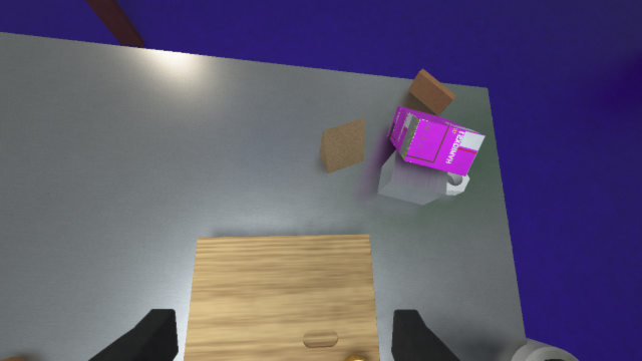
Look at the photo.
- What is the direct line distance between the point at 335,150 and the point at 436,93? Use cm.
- 17.7 cm
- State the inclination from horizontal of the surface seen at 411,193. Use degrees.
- 90°
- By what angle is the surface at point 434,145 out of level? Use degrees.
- 41°
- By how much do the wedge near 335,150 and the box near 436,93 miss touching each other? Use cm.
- 12.9 cm
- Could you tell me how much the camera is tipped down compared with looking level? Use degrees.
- 72°
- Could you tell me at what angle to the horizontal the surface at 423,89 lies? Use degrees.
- 90°
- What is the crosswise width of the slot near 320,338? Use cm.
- 1.6 cm
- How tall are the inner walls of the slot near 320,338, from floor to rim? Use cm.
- 0.5 cm
